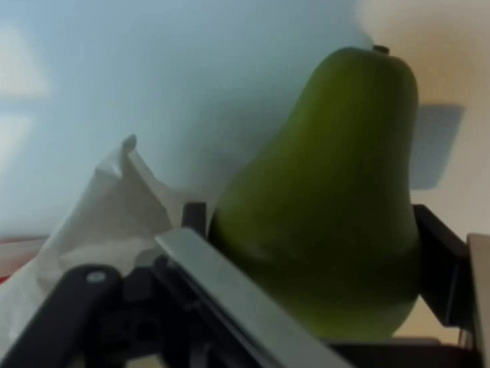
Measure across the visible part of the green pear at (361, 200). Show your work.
Actual span: about 5.0 cm
Opposite edges: (274, 135), (419, 243)
Span in pixels = sqrt((419 - 274)^2 + (243 - 135)^2) = 181 px
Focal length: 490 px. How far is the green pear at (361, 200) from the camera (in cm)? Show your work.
Distance = focal length * actual span / span in pixels = 490 * 5.0 / 181 = 13.5 cm
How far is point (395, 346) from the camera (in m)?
0.09
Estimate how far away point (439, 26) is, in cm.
16.6
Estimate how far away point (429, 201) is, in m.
0.21
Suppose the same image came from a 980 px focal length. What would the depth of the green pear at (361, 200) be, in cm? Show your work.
Distance = focal length * actual span / span in pixels = 980 * 5.0 / 181 = 27.1 cm
